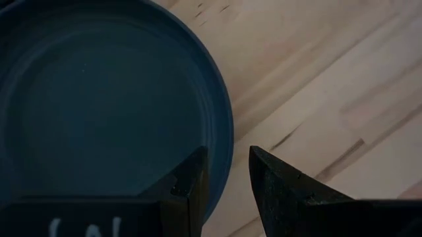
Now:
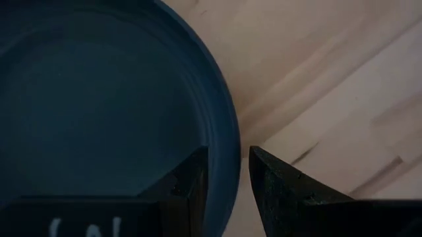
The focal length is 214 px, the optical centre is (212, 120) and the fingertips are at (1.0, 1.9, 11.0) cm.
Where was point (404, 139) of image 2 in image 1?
[365, 125]
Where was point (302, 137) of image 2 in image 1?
[281, 125]
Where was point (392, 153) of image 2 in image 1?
[356, 137]
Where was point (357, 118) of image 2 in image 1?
[327, 109]
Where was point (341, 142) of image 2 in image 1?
[314, 129]
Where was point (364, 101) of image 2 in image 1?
[332, 95]
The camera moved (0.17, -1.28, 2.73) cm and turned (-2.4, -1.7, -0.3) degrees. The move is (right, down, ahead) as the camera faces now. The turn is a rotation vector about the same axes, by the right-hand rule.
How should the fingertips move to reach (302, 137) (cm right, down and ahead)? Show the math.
Same point in image 1: (281, 125)
Lens distortion: small
Without the rotation = (281, 125) rotated by (2.4, 1.7, 0.3) degrees = (288, 116)
Shift in y = 116 - 137 = -21 px
Pixels from centre = 116 - 120 = -4 px
Depth = (focal length * move down - pixels from centre * move ahead) / shift = (214 * (-1.28) - (-4) * 2.73) / (-21) = (-273.92 - (-10.92)) / (-21) = -263 / (-21) = 12.5 cm
Right of the camera = (x - centre x) * depth / focal length = (302 - 212) * 12.5 / 214 = 5.3 cm
Down from the camera = (y - centre y) * depth / focal length = (137 - 120) * 12.5 / 214 = 1.0 cm
Offset = (right, down, depth) - fingertips = (5.3, 1.0, 12.5) - (1.0, 1.9, 11.0) = (4.3, -0.9, 1.5) cm
Between the fingers? no
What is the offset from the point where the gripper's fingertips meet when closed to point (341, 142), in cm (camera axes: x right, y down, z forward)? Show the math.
Same point in image 1: (314, 129)
Lens distortion: small
Without the rotation = (314, 129) rotated by (2.4, 1.7, 0.3) degrees = (322, 121)
Shift in y = 121 - 142 = -21 px
Pixels from centre = 121 - 120 = 1 px
Depth = (focal length * move down - pixels from centre * move ahead) / shift = (214 * (-1.28) - 1 * 2.73) / (-21) = (-273.92 - 2.73) / (-21) = -276.65 / (-21) = 13.2 cm
Right of the camera = (x - centre x) * depth / focal length = (341 - 212) * 13.2 / 214 = 8.0 cm
Down from the camera = (y - centre y) * depth / focal length = (142 - 120) * 13.2 / 214 = 1.4 cm
Offset = (right, down, depth) - fingertips = (8.0, 1.4, 13.2) - (1.0, 1.9, 11.0) = (7.0, -0.5, 2.2) cm
Between the fingers? no
